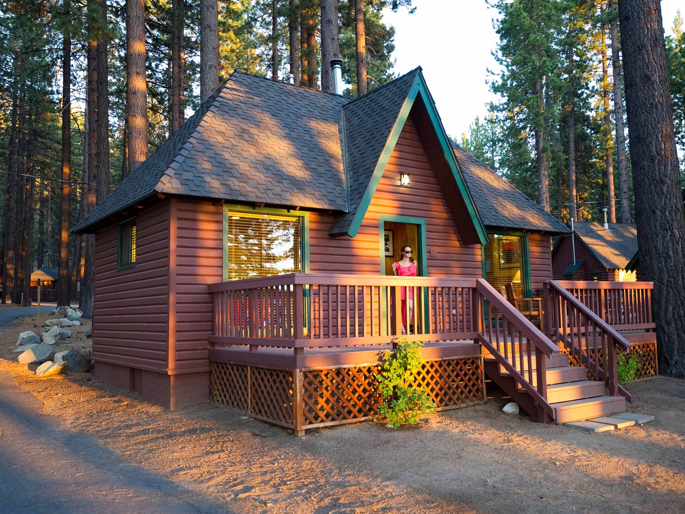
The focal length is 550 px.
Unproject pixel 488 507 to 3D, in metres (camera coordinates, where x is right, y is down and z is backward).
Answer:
(1.21, 2.08, -4.54)

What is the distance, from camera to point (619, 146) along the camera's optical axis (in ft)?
98.6

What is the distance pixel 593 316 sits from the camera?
341 inches

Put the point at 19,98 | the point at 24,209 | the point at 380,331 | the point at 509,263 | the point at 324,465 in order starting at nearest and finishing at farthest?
1. the point at 324,465
2. the point at 380,331
3. the point at 509,263
4. the point at 19,98
5. the point at 24,209

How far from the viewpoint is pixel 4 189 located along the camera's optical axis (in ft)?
149

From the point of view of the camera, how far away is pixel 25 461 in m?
6.14

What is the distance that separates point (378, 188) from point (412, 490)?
22.2ft

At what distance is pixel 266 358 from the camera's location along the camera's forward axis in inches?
297

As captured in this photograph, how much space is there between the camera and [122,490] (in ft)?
16.8

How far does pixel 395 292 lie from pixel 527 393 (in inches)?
92.6

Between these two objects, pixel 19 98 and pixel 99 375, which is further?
pixel 19 98

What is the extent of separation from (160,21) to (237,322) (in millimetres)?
17006

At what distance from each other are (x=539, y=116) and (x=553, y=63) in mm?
3030

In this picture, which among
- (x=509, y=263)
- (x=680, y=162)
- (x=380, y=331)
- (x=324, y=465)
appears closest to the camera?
(x=324, y=465)

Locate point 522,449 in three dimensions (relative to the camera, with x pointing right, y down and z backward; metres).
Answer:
(2.05, 2.18, -6.21)

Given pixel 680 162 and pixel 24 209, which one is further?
pixel 680 162

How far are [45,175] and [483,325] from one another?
1488 inches

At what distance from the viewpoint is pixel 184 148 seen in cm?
935

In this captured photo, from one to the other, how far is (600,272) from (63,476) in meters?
33.2

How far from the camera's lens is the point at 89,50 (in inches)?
825

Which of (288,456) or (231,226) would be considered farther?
(231,226)

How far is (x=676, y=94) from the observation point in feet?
129

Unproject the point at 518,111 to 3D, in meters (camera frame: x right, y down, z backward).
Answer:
(11.62, -9.58, -36.17)
